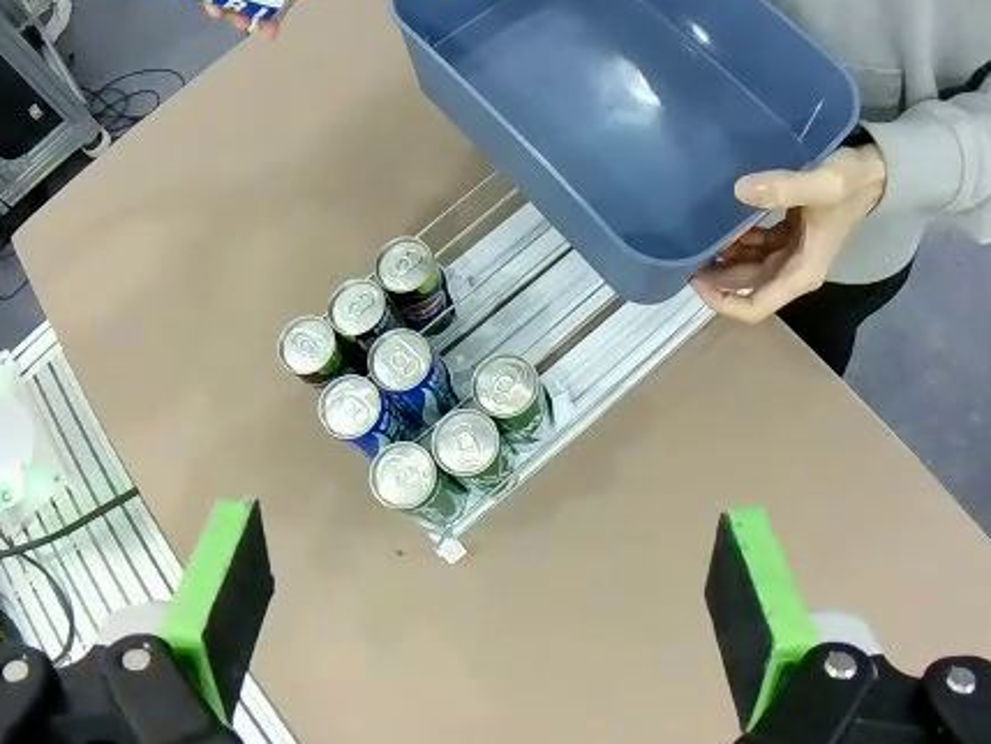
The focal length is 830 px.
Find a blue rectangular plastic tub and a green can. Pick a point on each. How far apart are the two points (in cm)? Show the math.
Blue rectangular plastic tub: pixel (601, 58), depth: about 61.2 cm
Green can: pixel (509, 389), depth: about 62.6 cm
Offset in the image plane: about 26.1 cm
Depth offset = 62.6 - 61.2 = 1.4 cm
Straight-line distance = sqrt(offset in the image plane^2 + depth offset^2) = sqrt(26.1^2 + 1.4^2) = 26.1 cm
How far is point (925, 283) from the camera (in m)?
1.633
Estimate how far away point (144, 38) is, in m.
2.267
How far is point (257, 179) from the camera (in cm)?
91.6
